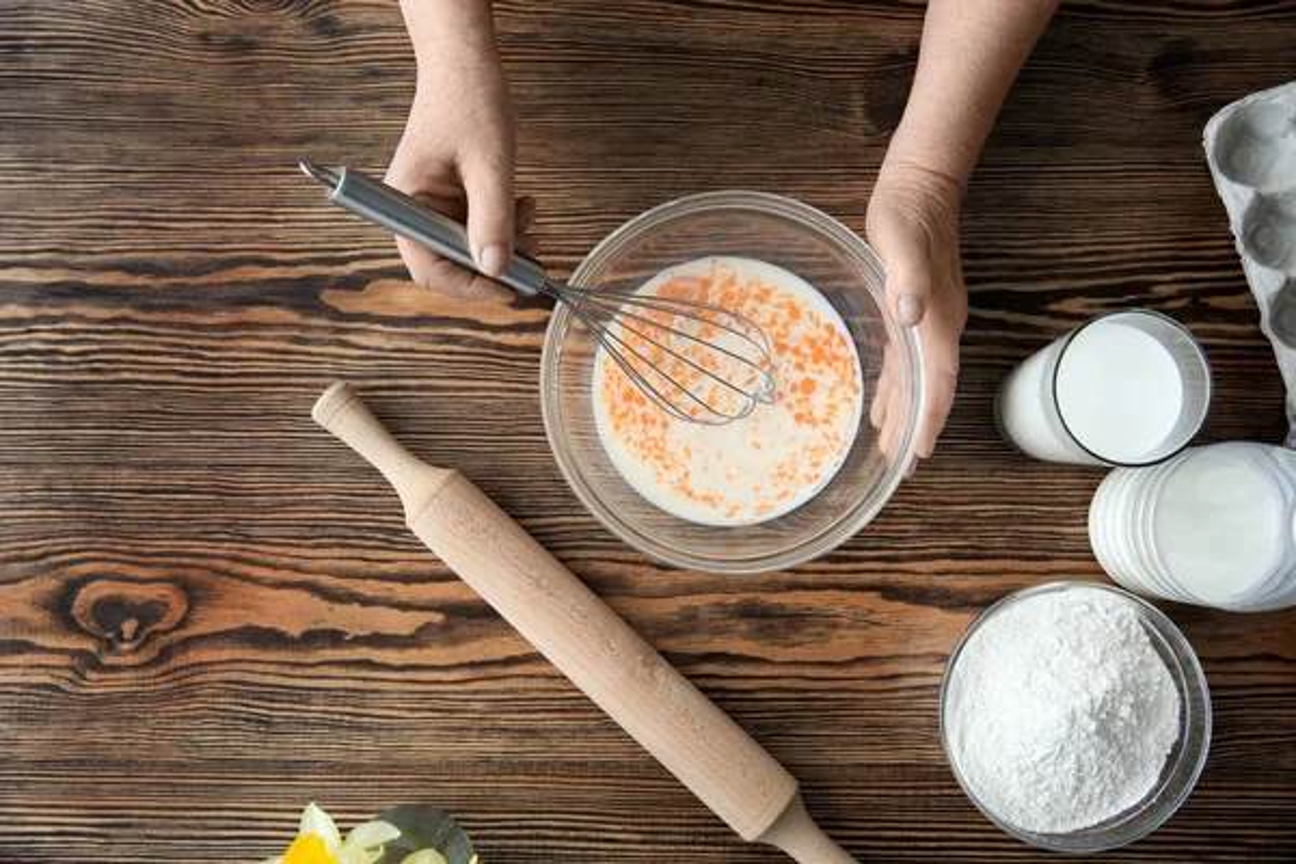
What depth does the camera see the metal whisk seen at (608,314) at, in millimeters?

About 750 mm

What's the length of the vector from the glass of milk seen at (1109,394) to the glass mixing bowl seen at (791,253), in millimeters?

About 185 mm

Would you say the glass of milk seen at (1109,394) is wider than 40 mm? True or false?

True

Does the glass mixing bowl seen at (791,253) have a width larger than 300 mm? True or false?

False

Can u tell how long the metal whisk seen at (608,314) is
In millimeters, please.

About 284 mm

